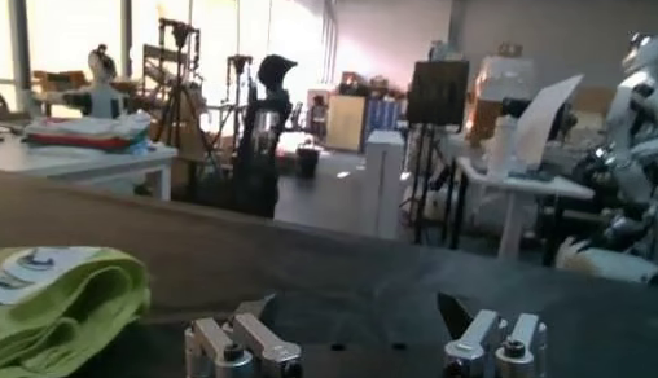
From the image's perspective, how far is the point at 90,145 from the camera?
47.25 inches

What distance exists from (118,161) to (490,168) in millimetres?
1124

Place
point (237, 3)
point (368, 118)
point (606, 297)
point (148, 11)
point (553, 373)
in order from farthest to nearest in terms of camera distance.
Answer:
point (368, 118), point (237, 3), point (148, 11), point (606, 297), point (553, 373)

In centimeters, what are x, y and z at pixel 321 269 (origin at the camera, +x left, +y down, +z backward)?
(0.9, 10.1, -52.7)

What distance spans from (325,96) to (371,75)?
2.966 feet

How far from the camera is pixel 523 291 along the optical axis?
513 mm

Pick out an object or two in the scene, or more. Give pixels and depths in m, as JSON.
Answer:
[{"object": "folded shirt", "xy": [13, 315], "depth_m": 0.277}]

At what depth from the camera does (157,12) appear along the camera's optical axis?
212.96 inches

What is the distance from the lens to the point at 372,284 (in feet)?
1.63

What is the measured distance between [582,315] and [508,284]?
0.09 metres

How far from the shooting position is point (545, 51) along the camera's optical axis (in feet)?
23.29

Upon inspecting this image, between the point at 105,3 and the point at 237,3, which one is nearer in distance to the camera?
the point at 105,3

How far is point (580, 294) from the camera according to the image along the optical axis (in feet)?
1.70

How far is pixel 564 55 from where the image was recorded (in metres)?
7.08

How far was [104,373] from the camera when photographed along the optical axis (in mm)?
304

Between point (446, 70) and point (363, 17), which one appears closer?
point (446, 70)

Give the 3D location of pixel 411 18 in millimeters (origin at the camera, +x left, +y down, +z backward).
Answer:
(-1390, -2861, -7214)

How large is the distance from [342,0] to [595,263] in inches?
246.21
